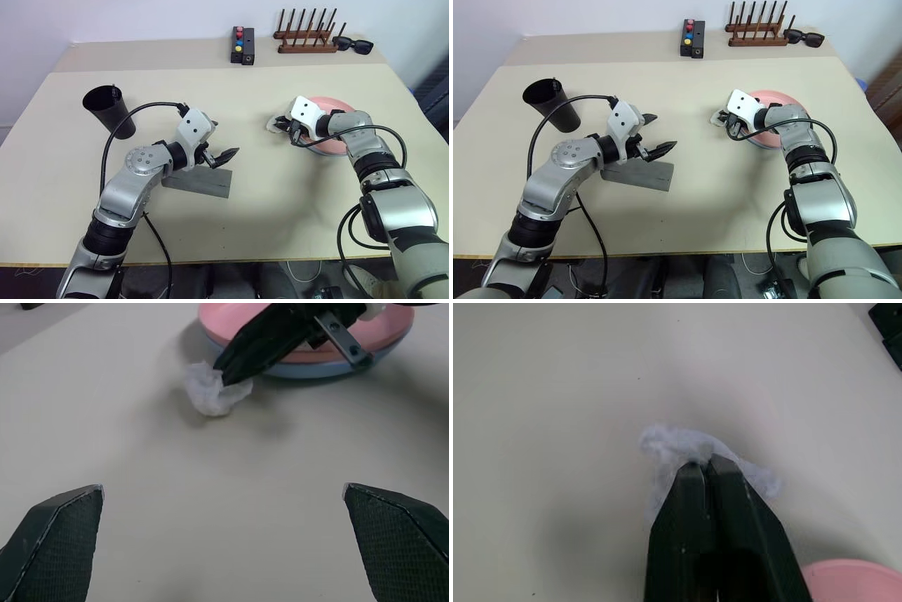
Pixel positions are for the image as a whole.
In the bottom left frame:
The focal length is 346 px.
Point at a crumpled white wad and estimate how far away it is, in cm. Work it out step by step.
Position in the image: (213, 395)
Endpoints: (185, 381), (239, 401)
Apparent span = √((239 - 185)² + (401 - 381)²) = 58 px
True span ≈ 4.6 cm
Depth = focal length · true span / apparent span = 346 · 4.6 / 58 = 27.4 cm
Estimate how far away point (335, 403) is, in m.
0.27
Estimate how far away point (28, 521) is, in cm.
7.1
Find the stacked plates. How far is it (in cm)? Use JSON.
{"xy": [386, 328], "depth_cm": 30.6}
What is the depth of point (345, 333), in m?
0.21
